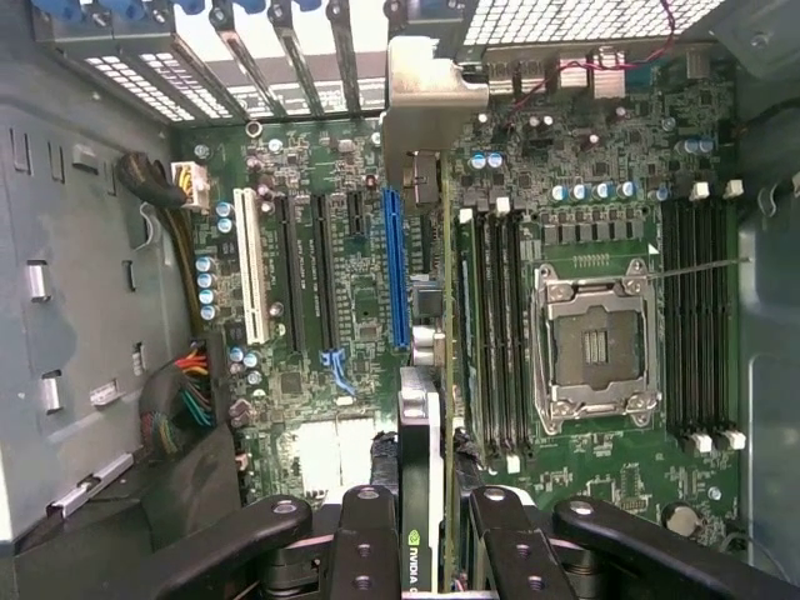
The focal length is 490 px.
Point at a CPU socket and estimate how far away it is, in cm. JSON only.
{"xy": [593, 325], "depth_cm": 29.8}
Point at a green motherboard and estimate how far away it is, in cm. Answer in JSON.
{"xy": [593, 196], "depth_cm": 29.4}
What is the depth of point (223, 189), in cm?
28.7
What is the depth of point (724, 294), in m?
0.299
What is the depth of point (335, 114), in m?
0.282
